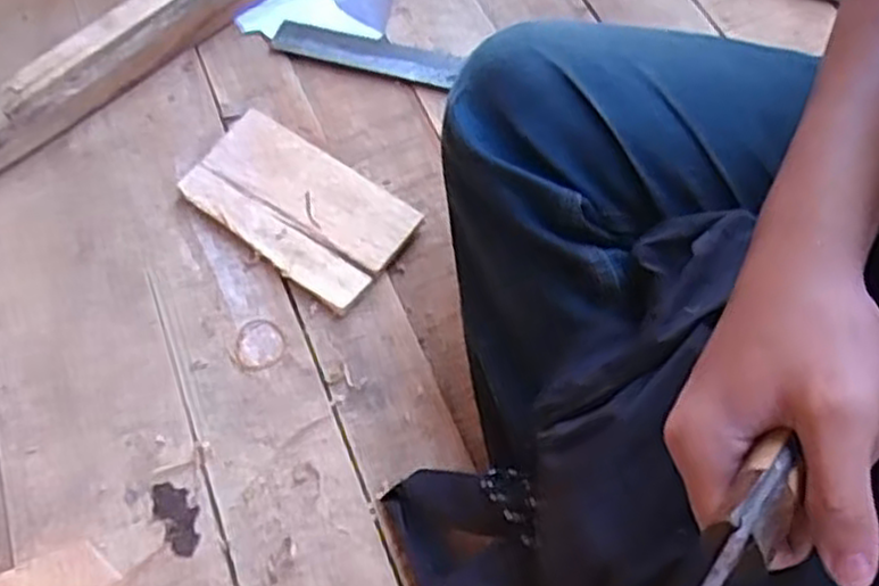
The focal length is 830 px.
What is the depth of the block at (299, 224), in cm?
65.7
